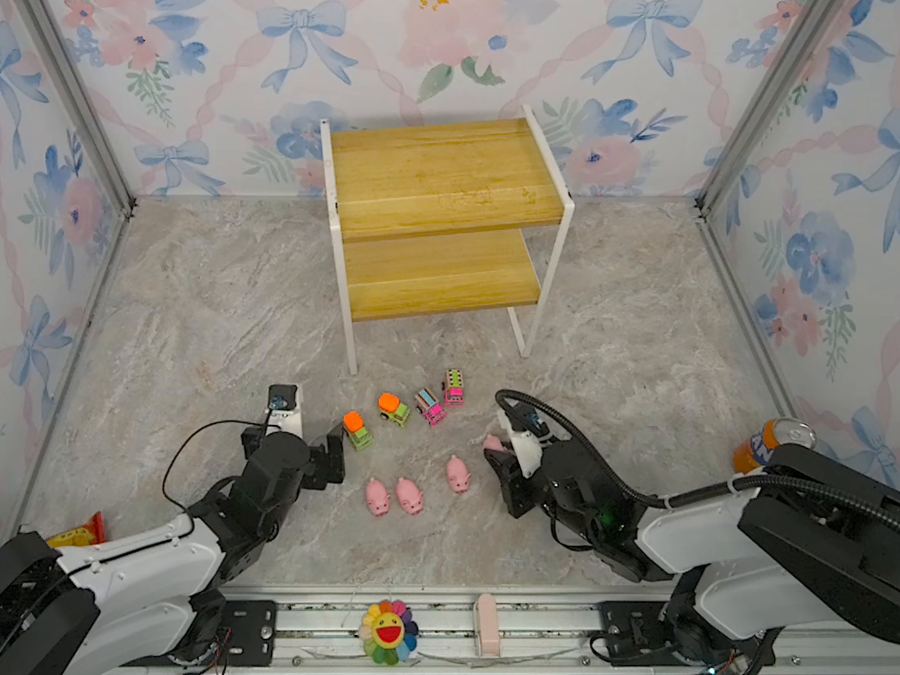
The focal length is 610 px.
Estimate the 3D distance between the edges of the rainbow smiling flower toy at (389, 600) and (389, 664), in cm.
6.8
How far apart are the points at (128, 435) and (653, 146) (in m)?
1.049
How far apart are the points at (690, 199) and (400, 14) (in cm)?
71.5
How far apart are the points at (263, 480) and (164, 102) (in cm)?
72.4
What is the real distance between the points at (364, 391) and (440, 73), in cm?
55.0
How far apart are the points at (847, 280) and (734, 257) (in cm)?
28.6
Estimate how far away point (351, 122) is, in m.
1.120
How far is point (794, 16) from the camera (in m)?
0.955
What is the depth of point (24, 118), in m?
0.925
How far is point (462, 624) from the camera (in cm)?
77.1
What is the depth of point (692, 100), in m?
1.076
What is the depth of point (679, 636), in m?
0.668
